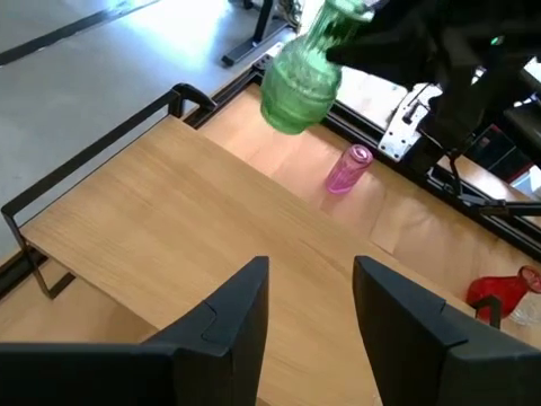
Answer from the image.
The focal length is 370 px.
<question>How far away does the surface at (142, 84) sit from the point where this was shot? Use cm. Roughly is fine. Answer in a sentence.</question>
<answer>It's about 184 centimetres away.</answer>
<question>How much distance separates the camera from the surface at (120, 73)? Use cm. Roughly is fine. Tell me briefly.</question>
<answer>Somewhere near 183 centimetres.</answer>
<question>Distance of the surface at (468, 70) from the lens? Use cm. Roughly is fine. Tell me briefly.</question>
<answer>Roughly 25 centimetres.</answer>
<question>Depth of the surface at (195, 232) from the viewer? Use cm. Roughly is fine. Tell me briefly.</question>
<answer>Depth: 34 centimetres.</answer>
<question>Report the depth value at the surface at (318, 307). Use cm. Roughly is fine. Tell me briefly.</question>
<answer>Maybe 33 centimetres.</answer>
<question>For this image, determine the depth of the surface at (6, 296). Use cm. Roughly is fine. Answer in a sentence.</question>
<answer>The depth is 39 centimetres.</answer>
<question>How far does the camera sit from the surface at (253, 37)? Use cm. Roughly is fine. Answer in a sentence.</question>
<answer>That's 236 centimetres.</answer>
